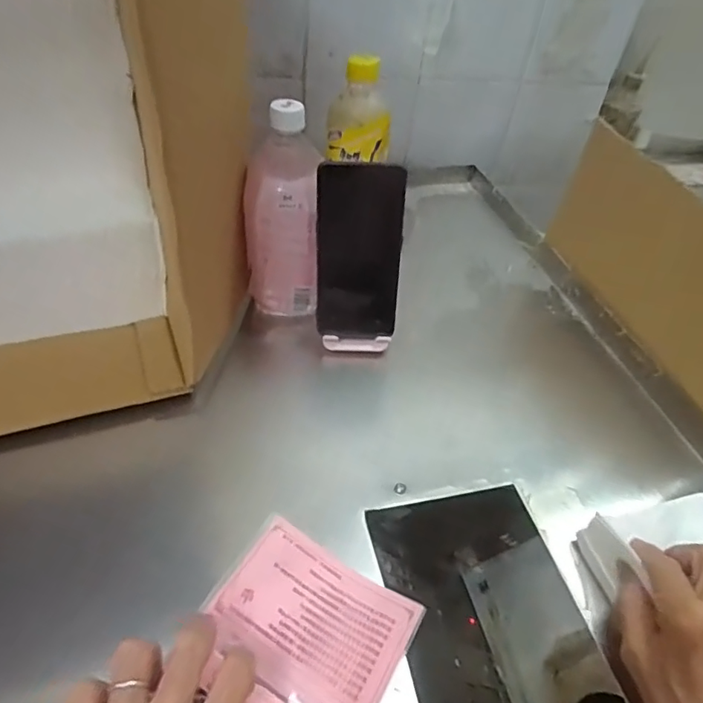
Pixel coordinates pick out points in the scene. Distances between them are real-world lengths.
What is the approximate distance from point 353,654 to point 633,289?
1.346 ft

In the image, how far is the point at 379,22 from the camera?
2.077ft

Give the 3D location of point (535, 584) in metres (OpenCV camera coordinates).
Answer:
(0.170, 0.215, 0.476)

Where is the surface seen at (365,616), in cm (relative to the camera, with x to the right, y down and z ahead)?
(0.9, 17.1, 33.3)

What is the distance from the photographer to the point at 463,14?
64.2 cm

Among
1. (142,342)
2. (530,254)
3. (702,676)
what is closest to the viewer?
(702,676)

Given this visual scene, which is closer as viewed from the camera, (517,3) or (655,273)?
(655,273)

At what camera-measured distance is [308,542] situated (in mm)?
364

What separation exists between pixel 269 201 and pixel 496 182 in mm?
490

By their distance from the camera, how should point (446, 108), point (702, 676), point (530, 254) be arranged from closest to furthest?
1. point (702, 676)
2. point (530, 254)
3. point (446, 108)

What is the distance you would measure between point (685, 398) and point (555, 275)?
0.211m

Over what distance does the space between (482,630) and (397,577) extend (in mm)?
143

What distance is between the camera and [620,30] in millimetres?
700

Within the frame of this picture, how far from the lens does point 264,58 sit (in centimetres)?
62.5

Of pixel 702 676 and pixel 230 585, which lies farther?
pixel 230 585

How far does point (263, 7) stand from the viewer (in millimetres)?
592

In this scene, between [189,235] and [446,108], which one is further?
[446,108]

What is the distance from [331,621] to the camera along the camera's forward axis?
0.332 m

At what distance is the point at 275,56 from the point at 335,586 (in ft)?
1.957

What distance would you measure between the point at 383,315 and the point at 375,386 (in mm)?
73

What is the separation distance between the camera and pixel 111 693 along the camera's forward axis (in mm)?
252

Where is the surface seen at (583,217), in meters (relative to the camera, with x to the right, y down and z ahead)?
(0.250, -0.145, 0.557)

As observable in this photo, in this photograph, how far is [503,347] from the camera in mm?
535
